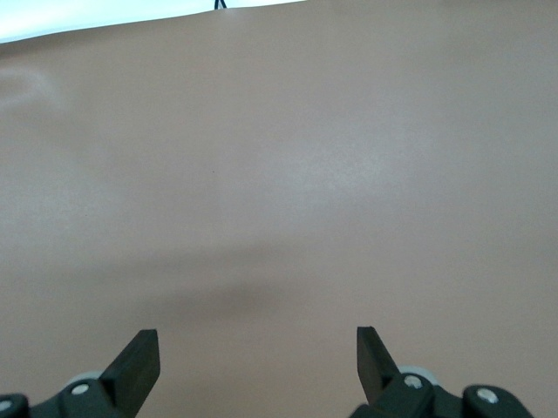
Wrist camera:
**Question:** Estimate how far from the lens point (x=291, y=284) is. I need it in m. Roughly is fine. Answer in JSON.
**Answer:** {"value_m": 0.61}

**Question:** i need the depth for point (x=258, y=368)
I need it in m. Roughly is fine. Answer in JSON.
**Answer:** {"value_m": 0.61}

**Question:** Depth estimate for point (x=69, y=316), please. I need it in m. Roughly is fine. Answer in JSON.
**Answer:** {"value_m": 0.62}

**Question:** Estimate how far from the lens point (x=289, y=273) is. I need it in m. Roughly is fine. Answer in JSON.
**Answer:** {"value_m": 0.61}

